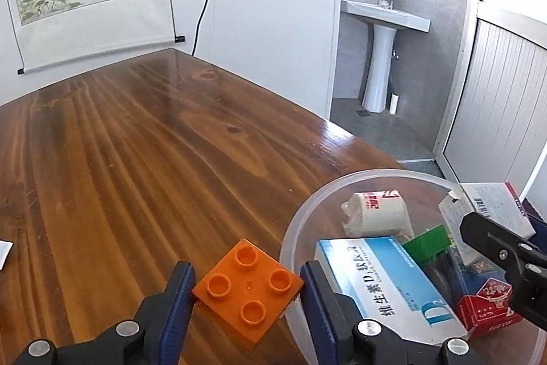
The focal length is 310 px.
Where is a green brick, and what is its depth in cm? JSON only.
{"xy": [428, 243], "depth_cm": 19.7}
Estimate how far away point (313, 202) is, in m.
0.232
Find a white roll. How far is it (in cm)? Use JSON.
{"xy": [375, 212], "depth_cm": 22.1}
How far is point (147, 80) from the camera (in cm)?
55.5
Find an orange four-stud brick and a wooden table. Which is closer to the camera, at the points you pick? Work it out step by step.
Orange four-stud brick: pixel (248, 292), depth: about 10.6 cm
Wooden table: pixel (129, 157), depth: about 34.7 cm
Depths: 10.6 < 34.7
Answer: orange four-stud brick
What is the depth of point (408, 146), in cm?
175.2
